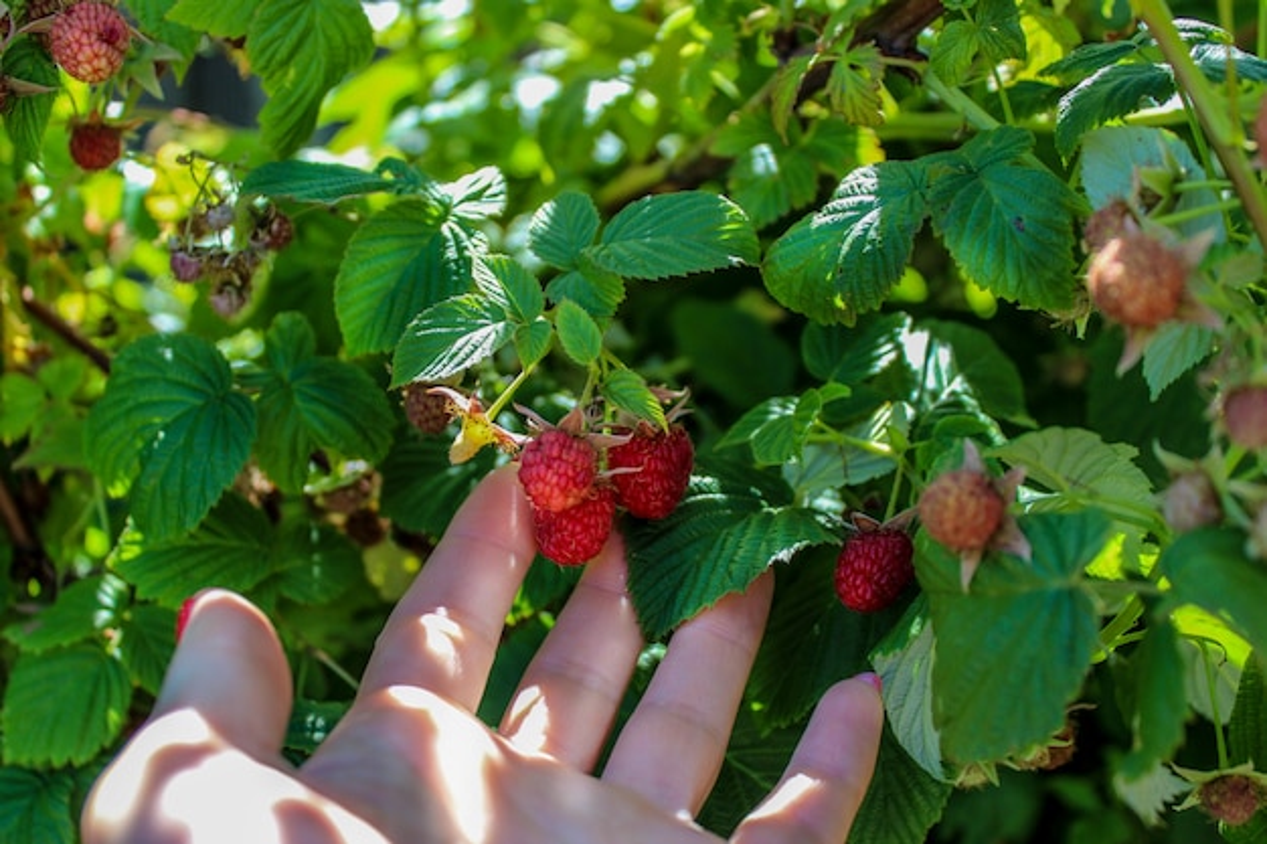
I need to know: is the unripe raspberry at pixel (1138, 280) nearer the camera than the cluster of raspberries at pixel (598, 488) is? Answer yes or no.

Yes.

depth of point (239, 415)

Approx. 0.580 m.

i need the depth for the sunlit leaf at pixel (171, 432)

Approx. 0.576 m.

